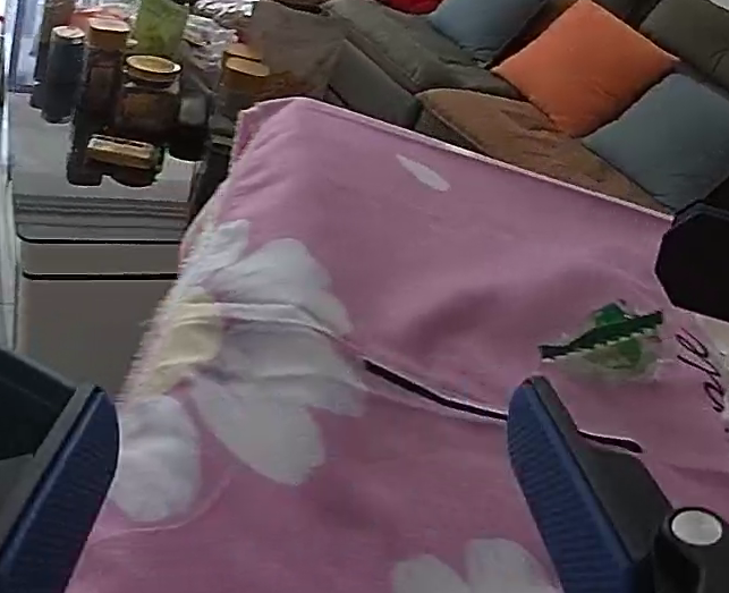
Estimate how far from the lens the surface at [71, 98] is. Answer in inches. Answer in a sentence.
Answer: From the lens, the surface at [71, 98] is about 40.4 in away.
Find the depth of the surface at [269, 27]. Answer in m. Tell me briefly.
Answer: The surface at [269, 27] is at a depth of 1.048 m.
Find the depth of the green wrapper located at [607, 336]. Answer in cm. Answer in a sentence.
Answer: The camera is separated from the green wrapper located at [607, 336] by 29.6 cm.
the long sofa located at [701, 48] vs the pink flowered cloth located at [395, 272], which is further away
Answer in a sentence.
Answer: Measured from the camera, the farther of the long sofa located at [701, 48] and the pink flowered cloth located at [395, 272] is the long sofa.
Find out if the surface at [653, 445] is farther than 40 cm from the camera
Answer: Nope.
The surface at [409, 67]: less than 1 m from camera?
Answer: Nope.
